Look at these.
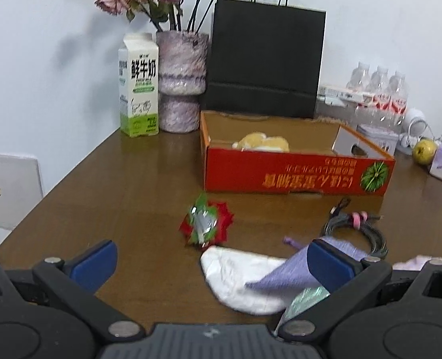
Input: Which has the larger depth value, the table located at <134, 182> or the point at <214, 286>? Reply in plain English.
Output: The table located at <134, 182> is farther.
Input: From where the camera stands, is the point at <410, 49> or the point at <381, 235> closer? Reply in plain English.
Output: the point at <381, 235>
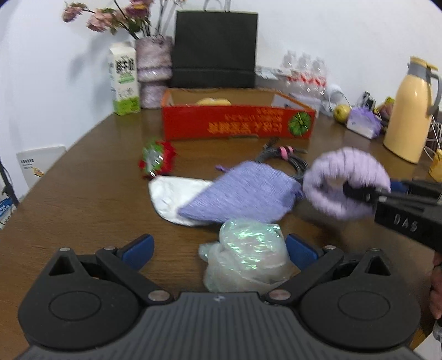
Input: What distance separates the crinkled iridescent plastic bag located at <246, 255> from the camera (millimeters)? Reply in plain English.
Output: About 121 mm from the camera.
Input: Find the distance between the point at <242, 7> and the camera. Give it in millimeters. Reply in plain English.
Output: Approximately 528 mm.
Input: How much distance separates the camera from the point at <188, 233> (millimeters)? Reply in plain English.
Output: Roughly 205 mm from the viewpoint.
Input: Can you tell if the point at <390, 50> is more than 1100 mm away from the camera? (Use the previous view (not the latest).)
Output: No
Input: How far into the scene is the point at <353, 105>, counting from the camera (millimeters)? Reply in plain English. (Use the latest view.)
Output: I'd say 744 mm.
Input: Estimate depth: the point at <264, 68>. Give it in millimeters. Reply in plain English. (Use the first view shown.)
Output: I'd estimate 641 mm.
